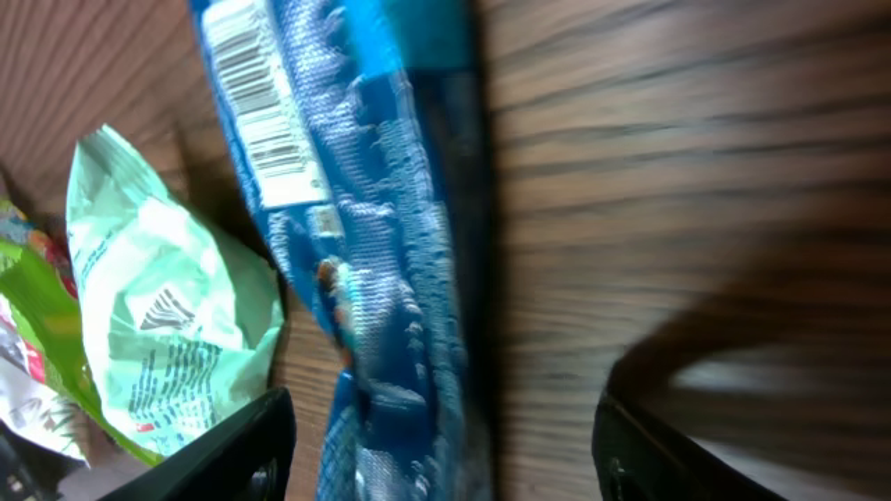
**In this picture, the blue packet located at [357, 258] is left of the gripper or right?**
Going by the photo, left.

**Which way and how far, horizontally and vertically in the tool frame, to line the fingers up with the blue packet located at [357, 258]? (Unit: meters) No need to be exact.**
Move the gripper 0.02 meters to the left and 0.03 meters up.

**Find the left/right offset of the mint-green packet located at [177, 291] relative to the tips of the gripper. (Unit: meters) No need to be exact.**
Around 0.07 meters to the left.

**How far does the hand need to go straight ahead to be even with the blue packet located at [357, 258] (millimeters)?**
I'd say 11 millimeters.

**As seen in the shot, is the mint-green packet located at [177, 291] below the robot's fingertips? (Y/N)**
N.

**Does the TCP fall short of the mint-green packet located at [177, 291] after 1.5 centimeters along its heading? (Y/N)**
Y.

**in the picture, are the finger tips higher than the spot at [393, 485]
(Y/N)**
Y.

